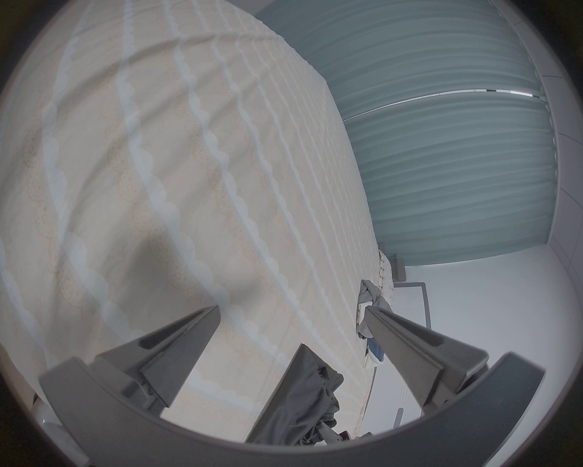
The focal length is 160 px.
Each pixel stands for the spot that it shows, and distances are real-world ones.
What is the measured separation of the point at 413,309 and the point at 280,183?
1.63 meters

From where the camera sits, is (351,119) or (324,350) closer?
(324,350)

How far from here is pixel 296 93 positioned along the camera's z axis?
1.107ft

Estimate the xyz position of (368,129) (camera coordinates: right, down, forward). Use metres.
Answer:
(0.640, -0.862, 1.076)

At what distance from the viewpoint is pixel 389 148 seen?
3.573 ft

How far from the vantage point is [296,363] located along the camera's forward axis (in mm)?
203

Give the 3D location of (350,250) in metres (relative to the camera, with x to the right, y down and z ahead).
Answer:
(0.204, 0.056, 0.519)

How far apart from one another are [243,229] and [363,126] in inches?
56.02

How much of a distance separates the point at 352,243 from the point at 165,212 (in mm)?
556

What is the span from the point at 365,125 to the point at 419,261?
153.5 cm

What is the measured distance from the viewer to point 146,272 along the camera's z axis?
0.09 m

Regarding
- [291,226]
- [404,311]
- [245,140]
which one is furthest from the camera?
[404,311]

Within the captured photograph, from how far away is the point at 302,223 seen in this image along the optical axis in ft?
0.90

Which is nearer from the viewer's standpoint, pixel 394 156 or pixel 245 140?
pixel 245 140

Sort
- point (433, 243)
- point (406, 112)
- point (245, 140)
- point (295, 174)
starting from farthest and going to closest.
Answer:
point (433, 243) → point (406, 112) → point (295, 174) → point (245, 140)

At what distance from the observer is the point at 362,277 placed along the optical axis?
64.0cm

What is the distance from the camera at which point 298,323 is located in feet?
0.76

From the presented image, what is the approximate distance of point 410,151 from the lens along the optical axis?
101.7 centimetres

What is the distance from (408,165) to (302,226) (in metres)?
1.39

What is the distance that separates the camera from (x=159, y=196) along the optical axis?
0.10 meters

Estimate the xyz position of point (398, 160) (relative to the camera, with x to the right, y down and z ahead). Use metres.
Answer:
(0.915, -0.615, 1.105)

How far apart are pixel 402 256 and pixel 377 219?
0.58 m

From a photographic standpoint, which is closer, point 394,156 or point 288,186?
point 288,186
